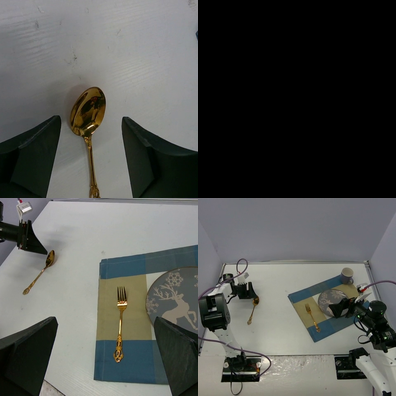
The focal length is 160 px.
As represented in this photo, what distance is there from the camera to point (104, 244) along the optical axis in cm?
59.0

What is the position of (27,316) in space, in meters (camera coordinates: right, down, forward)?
(-0.245, 0.067, 0.566)

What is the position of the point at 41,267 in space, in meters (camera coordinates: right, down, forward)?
(-0.229, -0.116, 0.654)

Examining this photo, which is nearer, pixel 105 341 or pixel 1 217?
pixel 105 341

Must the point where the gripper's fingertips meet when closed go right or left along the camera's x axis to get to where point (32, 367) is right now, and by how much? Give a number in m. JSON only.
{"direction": "left", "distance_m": 0.047}

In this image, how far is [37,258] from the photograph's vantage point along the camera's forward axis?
690 millimetres

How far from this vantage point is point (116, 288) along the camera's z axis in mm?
492

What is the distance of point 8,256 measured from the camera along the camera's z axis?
775 mm

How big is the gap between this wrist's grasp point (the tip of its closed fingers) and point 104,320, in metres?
0.312

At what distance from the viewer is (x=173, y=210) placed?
1.814 feet

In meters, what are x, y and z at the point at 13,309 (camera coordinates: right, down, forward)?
(-0.314, 0.048, 0.605)

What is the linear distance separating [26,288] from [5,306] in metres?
0.106

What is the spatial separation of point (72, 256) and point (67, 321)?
0.255 m

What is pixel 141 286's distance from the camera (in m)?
0.463

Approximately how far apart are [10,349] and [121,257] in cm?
49.8

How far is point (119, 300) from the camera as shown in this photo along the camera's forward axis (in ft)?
1.522

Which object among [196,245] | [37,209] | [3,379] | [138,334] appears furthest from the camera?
[37,209]

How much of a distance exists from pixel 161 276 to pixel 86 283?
233 millimetres

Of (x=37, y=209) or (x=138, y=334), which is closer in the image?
(x=138, y=334)

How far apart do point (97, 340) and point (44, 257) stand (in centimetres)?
42.6

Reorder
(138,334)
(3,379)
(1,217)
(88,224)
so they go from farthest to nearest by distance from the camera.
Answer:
(88,224), (1,217), (138,334), (3,379)

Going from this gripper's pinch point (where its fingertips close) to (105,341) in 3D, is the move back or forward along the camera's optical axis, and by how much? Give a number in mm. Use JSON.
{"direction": "forward", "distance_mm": 281}

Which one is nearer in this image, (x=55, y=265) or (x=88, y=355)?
(x=88, y=355)

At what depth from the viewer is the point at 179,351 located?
0.094 meters

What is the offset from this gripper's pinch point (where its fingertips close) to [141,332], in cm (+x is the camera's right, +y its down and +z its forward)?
(10.3, 6.9, 25.8)

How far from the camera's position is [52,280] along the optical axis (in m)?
0.600

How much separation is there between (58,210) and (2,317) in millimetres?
557
